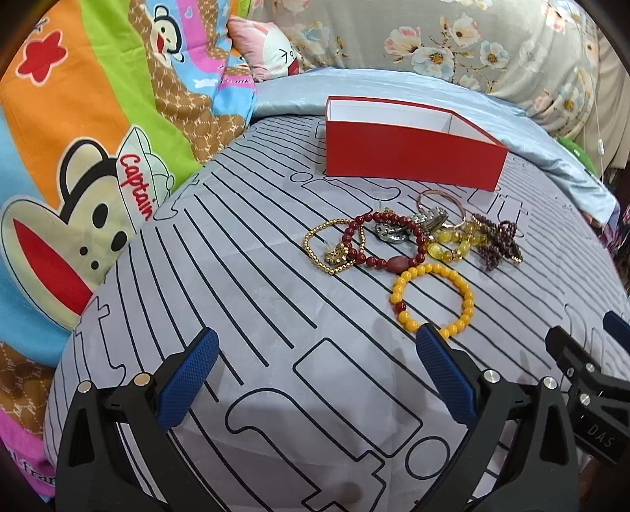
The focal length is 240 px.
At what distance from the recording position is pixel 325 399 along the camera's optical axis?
0.374 feet

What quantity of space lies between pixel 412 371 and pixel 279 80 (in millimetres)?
935

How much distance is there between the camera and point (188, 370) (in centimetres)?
8.0

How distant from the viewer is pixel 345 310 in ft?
0.50

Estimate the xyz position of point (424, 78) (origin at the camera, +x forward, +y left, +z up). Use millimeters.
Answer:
(851, -528, 858)

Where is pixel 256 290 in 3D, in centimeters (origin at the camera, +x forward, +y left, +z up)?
(16.6, 4.1, -2.4)

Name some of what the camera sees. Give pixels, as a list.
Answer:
- colourful cartoon blanket (79, 157)
- gold bead chain (314, 231)
- yellow bead bracelet (466, 294)
- pink cushion (267, 47)
- dark red bead bracelet (395, 265)
- thin bangle (440, 193)

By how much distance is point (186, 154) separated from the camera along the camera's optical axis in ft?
1.07

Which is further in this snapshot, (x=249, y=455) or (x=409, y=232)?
(x=409, y=232)

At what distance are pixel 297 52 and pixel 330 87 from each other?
649 millimetres

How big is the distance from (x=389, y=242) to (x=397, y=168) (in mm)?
109

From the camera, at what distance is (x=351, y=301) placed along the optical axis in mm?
157

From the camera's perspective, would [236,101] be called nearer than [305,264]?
No

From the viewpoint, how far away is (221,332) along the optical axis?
0.466 feet

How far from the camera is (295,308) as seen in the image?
15.5 centimetres

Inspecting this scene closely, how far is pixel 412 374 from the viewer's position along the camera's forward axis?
0.12 metres

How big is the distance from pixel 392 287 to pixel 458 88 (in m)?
1.20

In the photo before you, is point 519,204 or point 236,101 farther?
point 236,101
